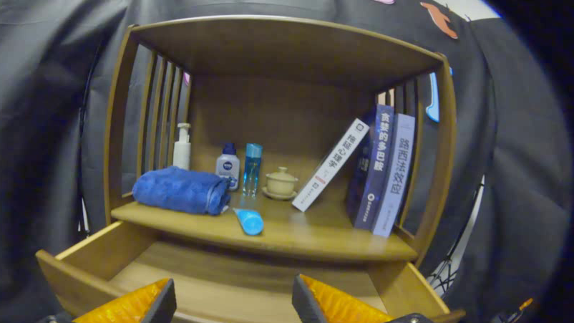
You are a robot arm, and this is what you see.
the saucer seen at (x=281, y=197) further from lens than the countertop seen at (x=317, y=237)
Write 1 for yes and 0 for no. 1
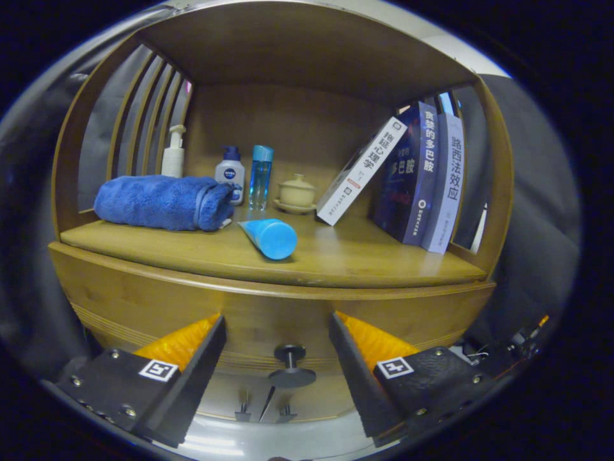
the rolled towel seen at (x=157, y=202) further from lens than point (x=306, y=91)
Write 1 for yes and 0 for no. 0
